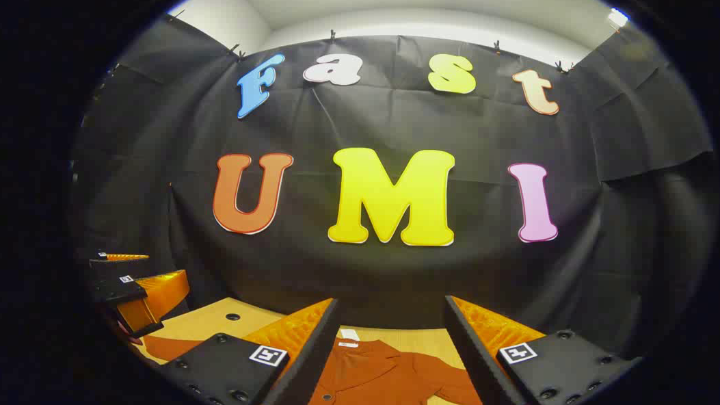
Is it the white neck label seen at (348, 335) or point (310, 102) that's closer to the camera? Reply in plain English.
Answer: The nearer to the camera, of the white neck label seen at (348, 335) and point (310, 102), is the white neck label seen at (348, 335).
